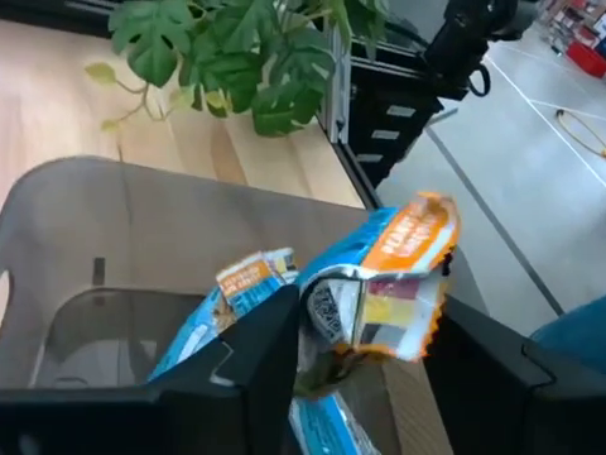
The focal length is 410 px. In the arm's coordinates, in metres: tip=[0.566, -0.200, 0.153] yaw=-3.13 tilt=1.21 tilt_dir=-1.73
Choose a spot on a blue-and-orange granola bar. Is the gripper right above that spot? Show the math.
Blue-and-orange granola bar: at (386, 272)
Spot straight below the gripper: (359, 302)
Error right in the image ≈ -0.012 m, ignoring height (the point only appears right of the landing spot because of the viewpoint)
Error up in the image ≈ -0.018 m, ignoring height (the point only appears above the landing spot because of the viewpoint)
Image right, in the arm's axes = (cos(yaw), sin(yaw)) = (cos(-3.13), sin(-3.13)) = (-1.000, -0.012)
Image up, in the arm's axes = (-sin(yaw), cos(yaw)) = (0.012, -1.000)
Move = error right · image right + error up · image up = -0.012 · (-1.000, -0.012) + (-0.018) · (0.012, -1.000) = (0.012, 0.018) m
Goal = tip + move = (0.566, -0.200) + (0.012, 0.018) = (0.578, -0.182) m
Distance to move = √(0.012² + 0.018²) = 0.022 m
Lined up (within 0.02 m)? 0.022 ≥ 0.02, so no
